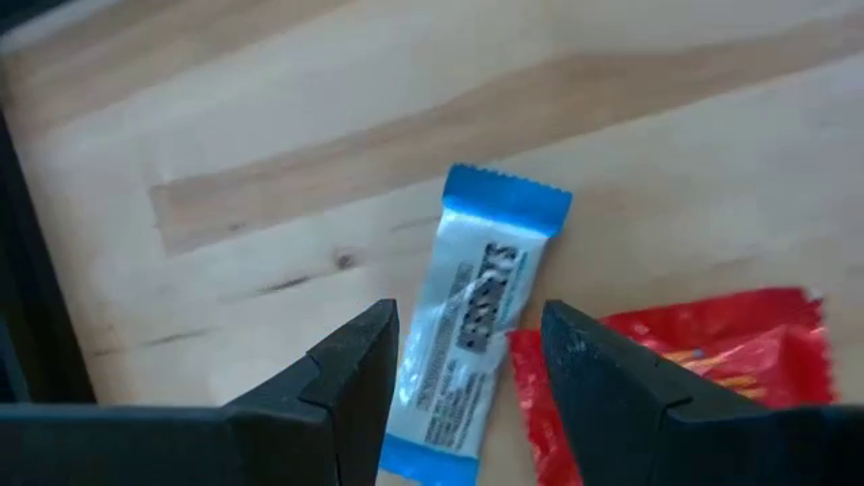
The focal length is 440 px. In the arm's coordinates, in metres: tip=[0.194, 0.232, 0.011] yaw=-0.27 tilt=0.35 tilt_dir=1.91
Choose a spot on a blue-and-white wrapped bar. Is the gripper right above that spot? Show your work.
Blue-and-white wrapped bar: at (475, 317)
Going straight down, the gripper lands at: (480, 312)
Offset right in the image ≈ -0.002 m
Offset up in the image ≈ -0.001 m
Image right, in the arm's axes = (cos(yaw), sin(yaw)) = (cos(-0.27), sin(-0.27)) = (0.964, -0.267)
Image up, in the arm's axes = (-sin(yaw), cos(yaw)) = (0.267, 0.964)
Move = offset right · image right + offset up · image up = -0.002 · (0.964, -0.267) + (-0.001) · (0.267, 0.964) = (-0.002, 0.000) m
Target = tip + move = (0.194, 0.232) + (-0.002, 0.000) = (0.192, 0.232) m
Length of the move = √((-0.002)² + 0.000²) = 0.002 m
Lined up (within 0.02 m)? 0.002 < 0.02, so yes
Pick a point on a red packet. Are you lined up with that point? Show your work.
Red packet: at (759, 340)
Going straight down, the gripper lands at: (480, 312)
Offset right in the image ≈ 0.073 m
Offset up in the image ≈ -0.007 m
Image right, in the arm's axes = (cos(yaw), sin(yaw)) = (cos(-0.27), sin(-0.27)) = (0.964, -0.267)
Image up, in the arm's axes = (-sin(yaw), cos(yaw)) = (0.267, 0.964)
Move = offset right · image right + offset up · image up = 0.073 · (0.964, -0.267) + (-0.007) · (0.267, 0.964) = (0.069, -0.026) m
Target = tip + move = (0.194, 0.232) + (0.069, -0.026) = (0.263, 0.206) m
Length of the move = √(0.069² + (-0.026)²) = 0.074 m
Lined up (within 0.02 m)? 0.074 ≥ 0.02, so no
